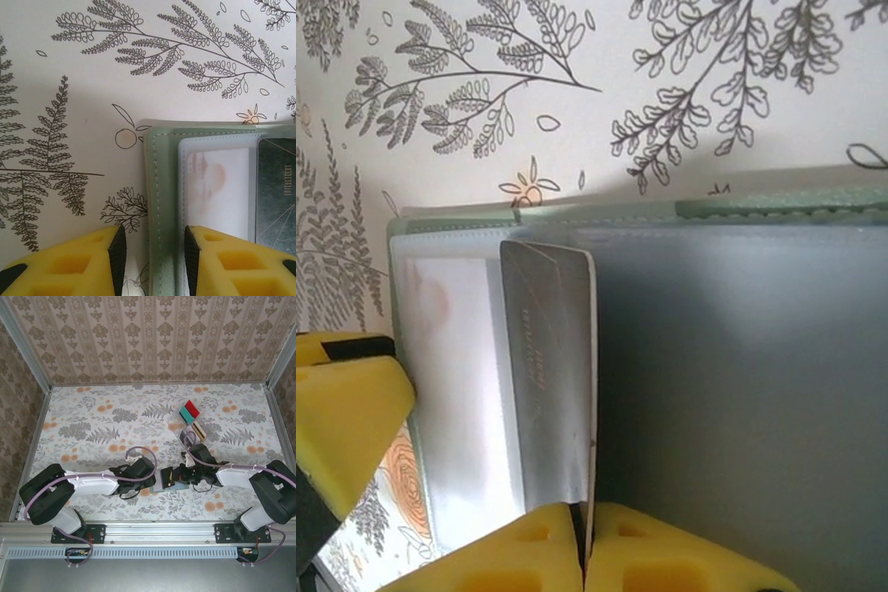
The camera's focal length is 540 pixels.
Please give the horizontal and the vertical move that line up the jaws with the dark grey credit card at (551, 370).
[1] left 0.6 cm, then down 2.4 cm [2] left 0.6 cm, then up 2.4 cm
2

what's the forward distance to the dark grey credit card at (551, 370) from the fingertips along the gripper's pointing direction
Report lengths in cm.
1.4 cm.

